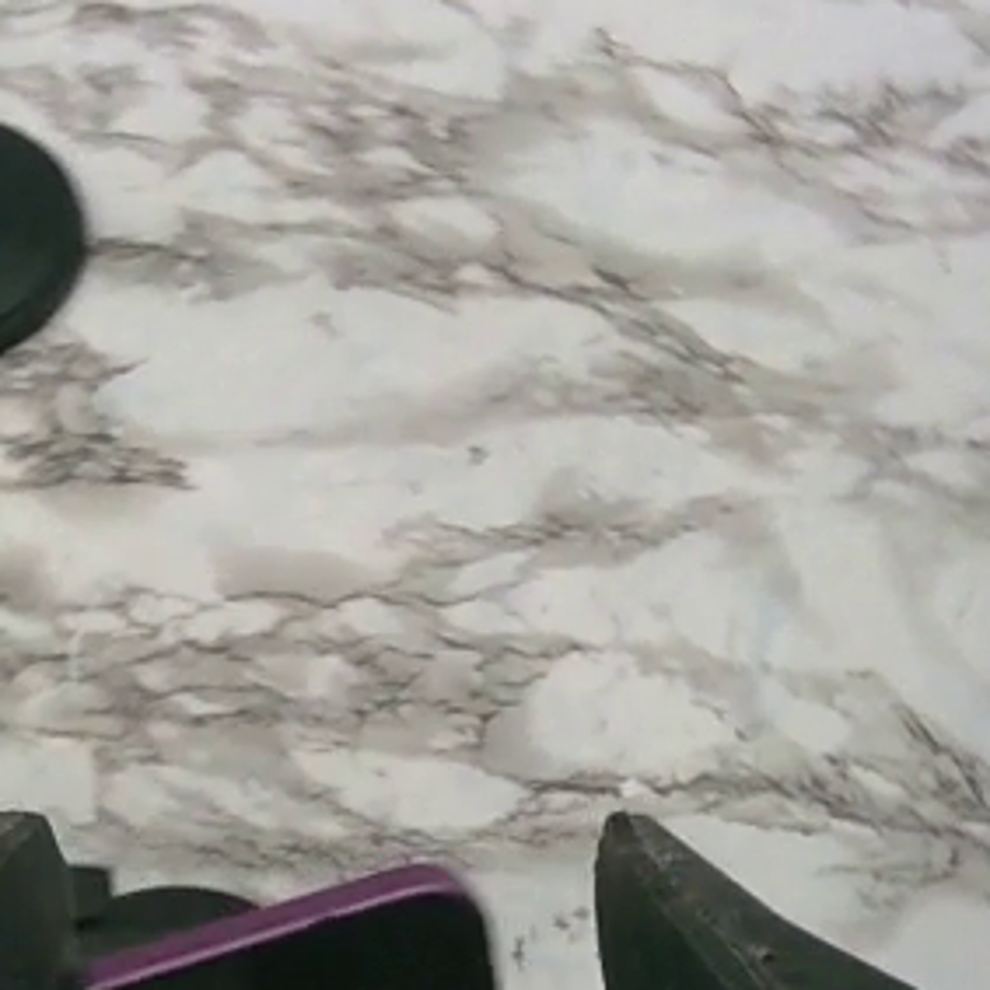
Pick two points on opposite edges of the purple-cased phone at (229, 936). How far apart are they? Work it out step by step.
Actual size: about 5.7 cm
Opposite edges: (86, 974), (455, 878)
Size in pixels = sqrt((455 - 86)^2 + (974 - 878)^2) = 381 px
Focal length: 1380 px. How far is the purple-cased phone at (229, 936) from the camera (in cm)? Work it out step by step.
Depth = focal length * actual size / size in pixels = 1380 * 5.7 / 381 = 20.6 cm
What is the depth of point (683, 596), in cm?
47.4
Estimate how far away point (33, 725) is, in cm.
46.6
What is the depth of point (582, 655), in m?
0.47
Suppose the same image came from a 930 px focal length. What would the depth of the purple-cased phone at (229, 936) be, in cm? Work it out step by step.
Depth = focal length * actual size / size in pixels = 930 * 5.7 / 381 = 13.9 cm
